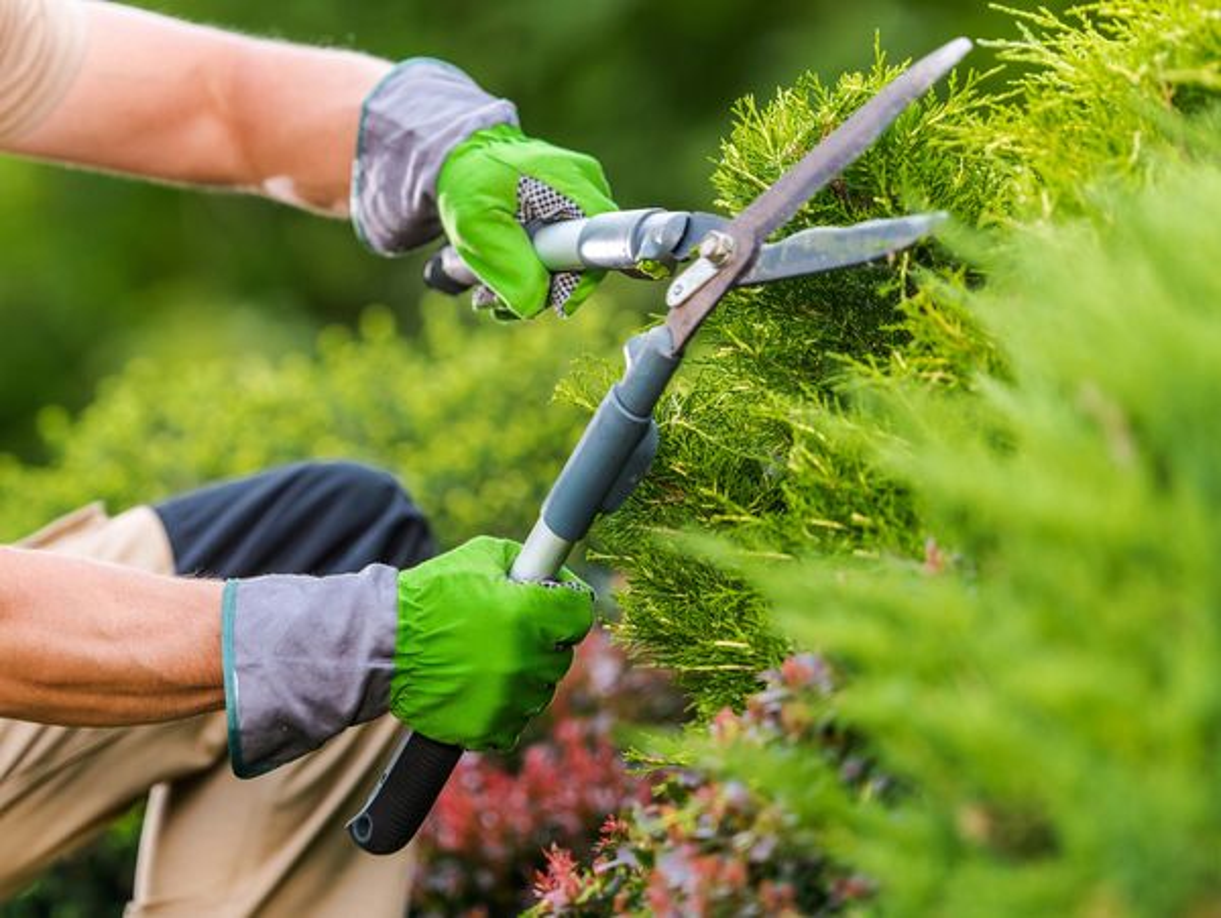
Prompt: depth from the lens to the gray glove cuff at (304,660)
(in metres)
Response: 1.411 metres

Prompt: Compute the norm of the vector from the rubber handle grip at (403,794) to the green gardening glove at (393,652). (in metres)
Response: 0.096 metres

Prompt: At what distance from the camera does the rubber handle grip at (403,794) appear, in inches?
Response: 57.9 inches

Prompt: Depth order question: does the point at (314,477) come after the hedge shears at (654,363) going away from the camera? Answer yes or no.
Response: yes

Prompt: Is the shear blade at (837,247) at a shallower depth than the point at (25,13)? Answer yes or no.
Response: yes

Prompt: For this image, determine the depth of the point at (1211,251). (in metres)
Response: 1.089 metres

